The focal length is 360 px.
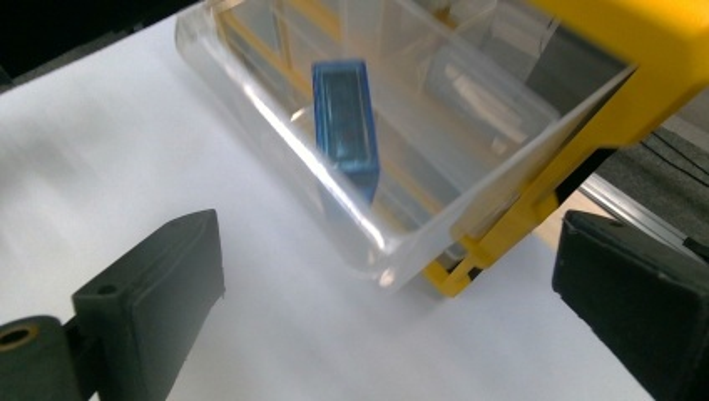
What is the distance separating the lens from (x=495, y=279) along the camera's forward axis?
1.244 ft

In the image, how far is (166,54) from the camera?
528 mm

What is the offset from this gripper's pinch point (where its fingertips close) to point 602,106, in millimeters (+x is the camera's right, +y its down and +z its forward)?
(84, -42, 23)

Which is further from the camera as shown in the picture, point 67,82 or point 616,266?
point 67,82

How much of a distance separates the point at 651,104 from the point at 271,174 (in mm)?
371

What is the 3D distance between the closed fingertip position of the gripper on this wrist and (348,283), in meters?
0.277

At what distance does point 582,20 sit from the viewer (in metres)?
0.120

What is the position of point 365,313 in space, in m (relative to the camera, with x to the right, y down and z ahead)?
(0.011, 0.114, 0.364)

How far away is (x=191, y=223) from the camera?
3.37 inches

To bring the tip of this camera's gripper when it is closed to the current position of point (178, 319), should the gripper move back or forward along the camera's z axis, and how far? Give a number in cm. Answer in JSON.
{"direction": "back", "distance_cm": 3.9}

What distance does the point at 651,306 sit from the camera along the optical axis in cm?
6.7

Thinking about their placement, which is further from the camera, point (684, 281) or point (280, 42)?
point (280, 42)

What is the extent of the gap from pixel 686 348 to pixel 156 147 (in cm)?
50.5

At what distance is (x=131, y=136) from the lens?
1.514 ft

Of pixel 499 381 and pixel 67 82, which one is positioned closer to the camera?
pixel 499 381

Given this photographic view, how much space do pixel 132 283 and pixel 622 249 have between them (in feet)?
0.304

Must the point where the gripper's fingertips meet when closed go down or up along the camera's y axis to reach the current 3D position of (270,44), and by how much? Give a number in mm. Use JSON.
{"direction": "up", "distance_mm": 160}

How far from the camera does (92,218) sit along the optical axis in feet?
1.346

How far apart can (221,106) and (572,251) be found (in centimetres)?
48.0

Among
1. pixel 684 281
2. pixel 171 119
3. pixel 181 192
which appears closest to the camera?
pixel 684 281

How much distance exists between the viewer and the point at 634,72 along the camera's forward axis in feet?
0.395

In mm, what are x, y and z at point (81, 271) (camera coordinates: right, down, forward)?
(-290, 76, 383)

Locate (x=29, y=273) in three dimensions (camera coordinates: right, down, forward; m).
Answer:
(-0.343, 0.077, 0.381)

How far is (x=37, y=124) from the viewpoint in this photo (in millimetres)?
469

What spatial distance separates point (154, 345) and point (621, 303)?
9.1 cm

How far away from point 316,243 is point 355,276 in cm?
5.6

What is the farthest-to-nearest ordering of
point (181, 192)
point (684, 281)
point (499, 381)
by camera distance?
point (181, 192), point (499, 381), point (684, 281)
